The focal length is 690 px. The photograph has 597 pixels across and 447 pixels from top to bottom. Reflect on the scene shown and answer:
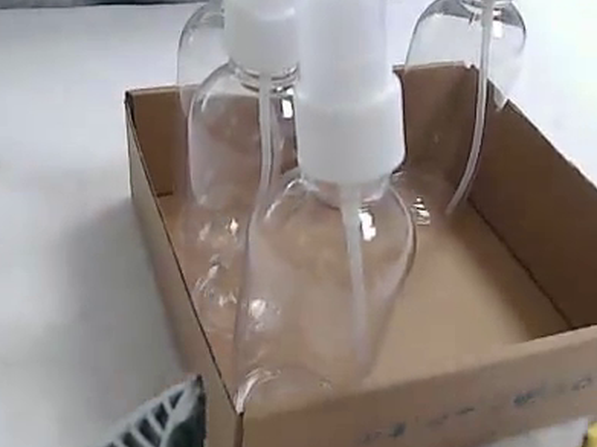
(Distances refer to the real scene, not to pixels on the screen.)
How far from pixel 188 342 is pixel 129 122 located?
0.317 ft

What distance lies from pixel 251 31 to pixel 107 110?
18.2 centimetres

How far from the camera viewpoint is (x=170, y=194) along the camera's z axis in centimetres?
30.3

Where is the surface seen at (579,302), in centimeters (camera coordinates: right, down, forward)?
(10.9, 3.1, 27.3)

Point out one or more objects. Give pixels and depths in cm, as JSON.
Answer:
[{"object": "box wall", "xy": [457, 405], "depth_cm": 19.8}]

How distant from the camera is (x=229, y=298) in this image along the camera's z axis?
261mm

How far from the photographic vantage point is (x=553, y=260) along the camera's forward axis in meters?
0.286

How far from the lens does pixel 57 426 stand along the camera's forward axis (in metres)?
0.209

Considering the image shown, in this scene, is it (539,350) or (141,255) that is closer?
(539,350)

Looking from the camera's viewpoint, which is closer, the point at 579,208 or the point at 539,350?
the point at 539,350

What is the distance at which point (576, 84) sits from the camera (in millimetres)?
411

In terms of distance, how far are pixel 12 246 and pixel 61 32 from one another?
17.8 centimetres

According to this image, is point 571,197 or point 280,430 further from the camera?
point 571,197

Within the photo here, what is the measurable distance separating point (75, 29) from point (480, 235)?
259mm

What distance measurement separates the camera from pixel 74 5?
438 millimetres

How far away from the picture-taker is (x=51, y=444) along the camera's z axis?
20.5 cm

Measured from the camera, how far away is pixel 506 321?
0.891 feet

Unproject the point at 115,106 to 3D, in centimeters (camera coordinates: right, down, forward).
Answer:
(-9.4, -6.0, 35.0)
